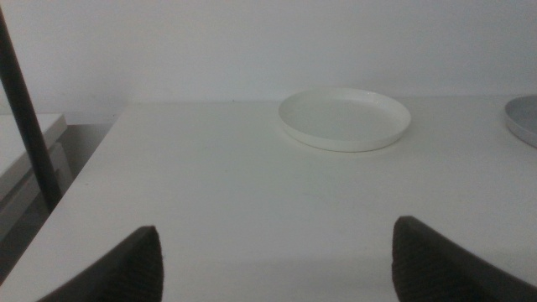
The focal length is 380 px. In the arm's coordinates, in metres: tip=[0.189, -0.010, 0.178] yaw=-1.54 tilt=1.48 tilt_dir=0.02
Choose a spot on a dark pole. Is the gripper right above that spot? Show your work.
Dark pole: pixel (13, 84)
Spot straight below the gripper: below the image
Gap right in the image ≈ -0.255 m
Gap up in the image ≈ 0.281 m
Image right, in the arm's axes = (cos(yaw), sin(yaw)) = (cos(-1.54), sin(-1.54)) = (0.031, -1.000)
Image up, in the arm's axes = (-sin(yaw), cos(yaw)) = (1.000, 0.031)
Move = gap right × image right + gap up × image up = -0.255 × (0.031, -1.000) + 0.281 × (1.000, 0.031) = (0.273, 0.264) m
New position = tip + move = (0.189, -0.010) + (0.273, 0.264) = (0.462, 0.254) m
Length of the move = √(0.273² + 0.264²) = 0.380 m
Lined up (within 0.02 m)? 0.380 ≥ 0.02, so no
